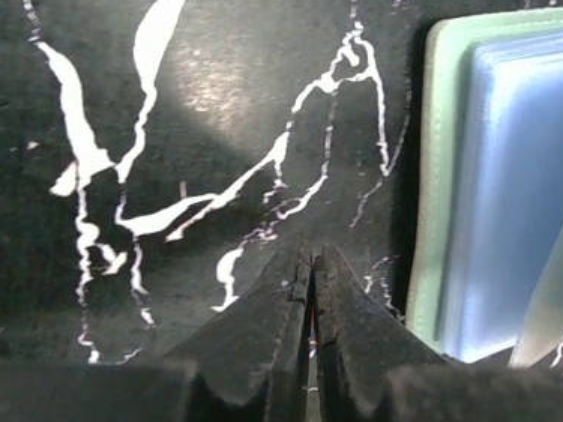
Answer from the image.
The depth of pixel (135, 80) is 13.5 cm.
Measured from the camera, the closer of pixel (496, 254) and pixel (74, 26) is pixel (74, 26).
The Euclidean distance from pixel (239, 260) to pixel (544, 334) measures 11.0 cm.
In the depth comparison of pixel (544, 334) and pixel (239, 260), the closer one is pixel (239, 260).
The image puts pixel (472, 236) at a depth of 17.4 cm.
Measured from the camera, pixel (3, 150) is 13.1 cm away.
